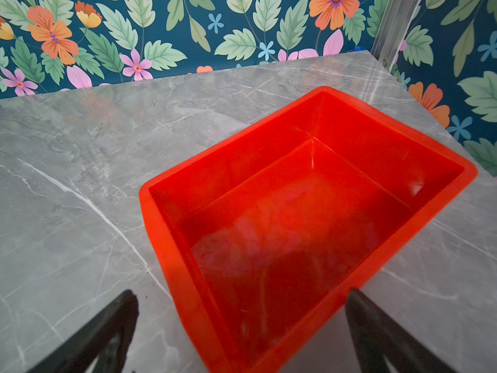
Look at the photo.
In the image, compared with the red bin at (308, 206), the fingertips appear lower.
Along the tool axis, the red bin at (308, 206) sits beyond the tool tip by 3.9 inches.
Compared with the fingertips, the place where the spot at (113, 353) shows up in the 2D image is lower.
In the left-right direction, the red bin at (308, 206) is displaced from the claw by 2.8 inches to the right.
